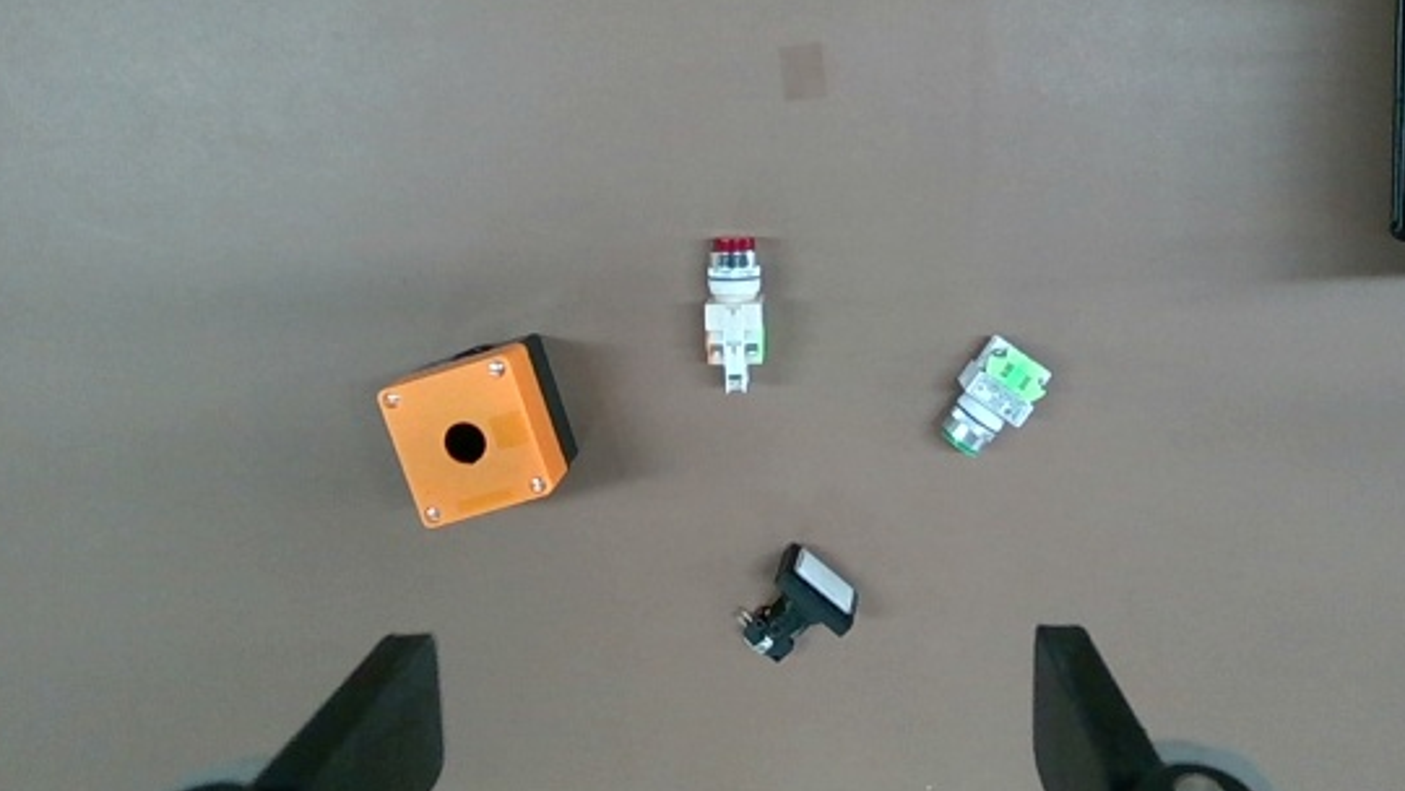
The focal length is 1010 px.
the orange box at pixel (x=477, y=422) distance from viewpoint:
0.514 metres
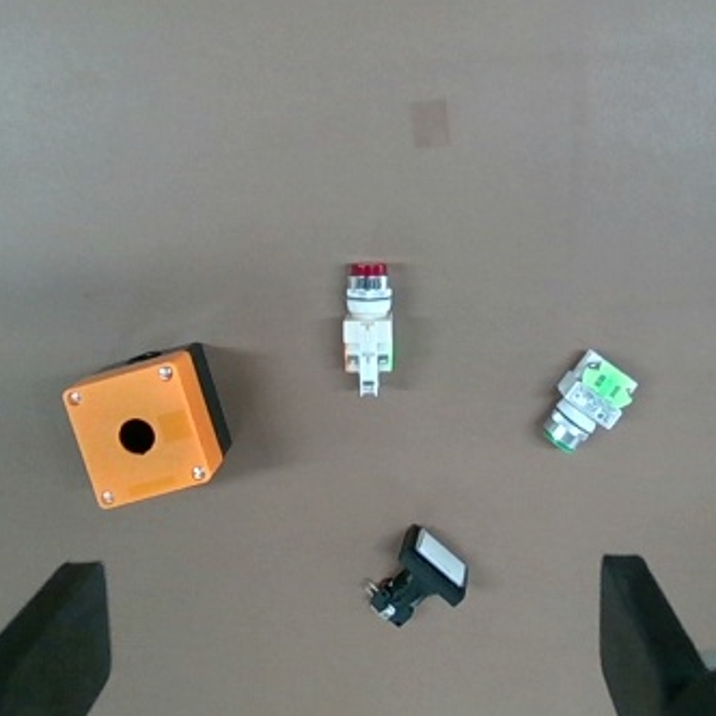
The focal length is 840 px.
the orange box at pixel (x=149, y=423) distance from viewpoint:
0.498 metres
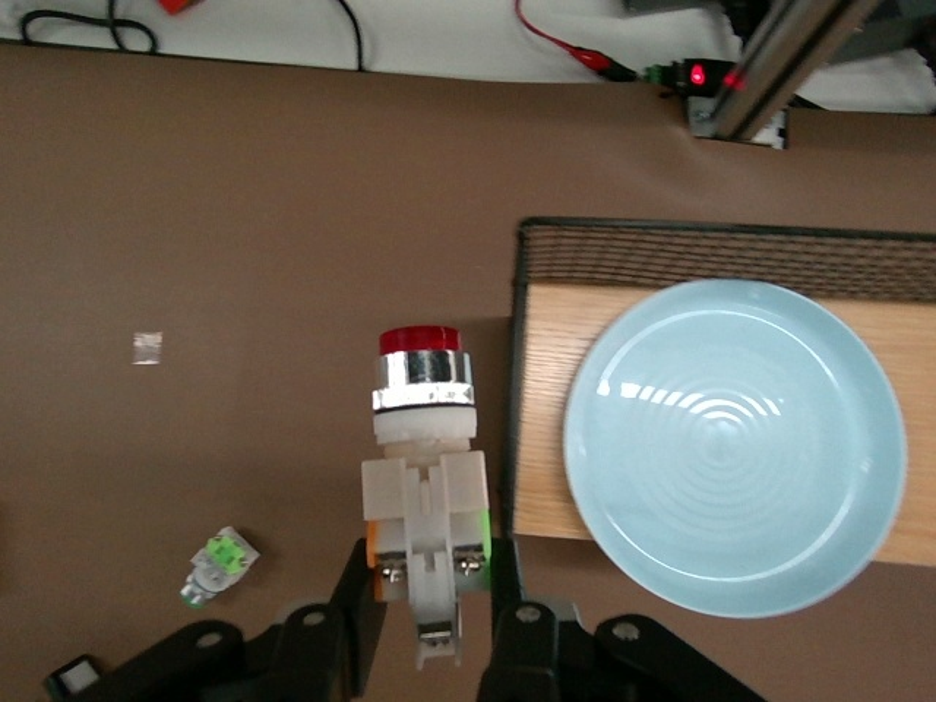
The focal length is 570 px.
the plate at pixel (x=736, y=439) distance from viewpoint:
0.324 metres
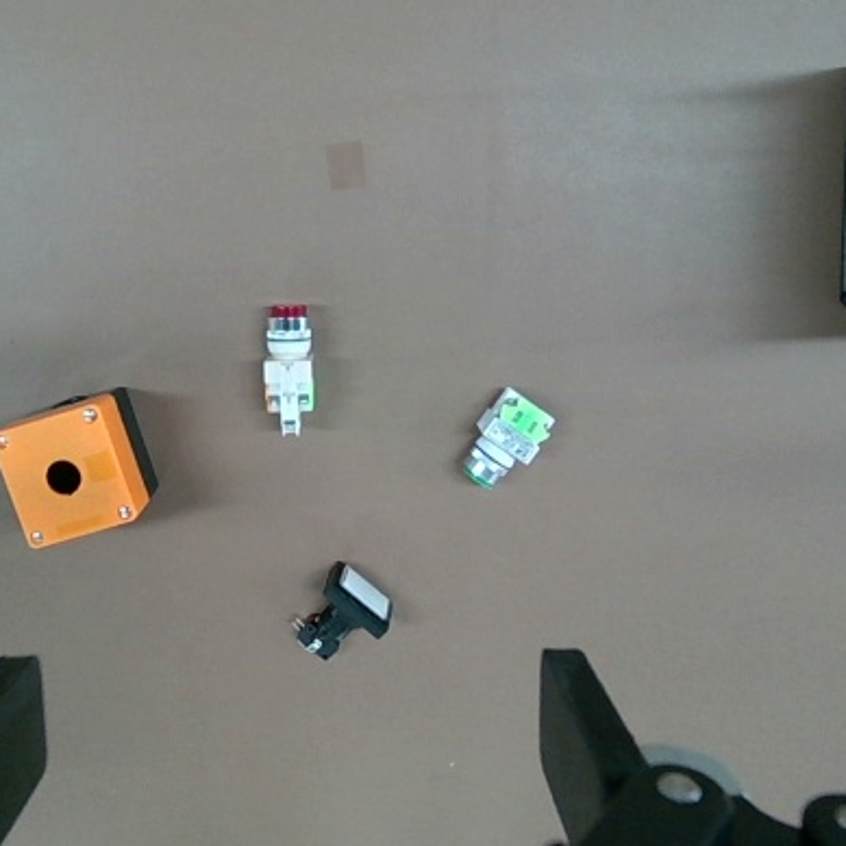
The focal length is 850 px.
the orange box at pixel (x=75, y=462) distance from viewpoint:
0.514 metres
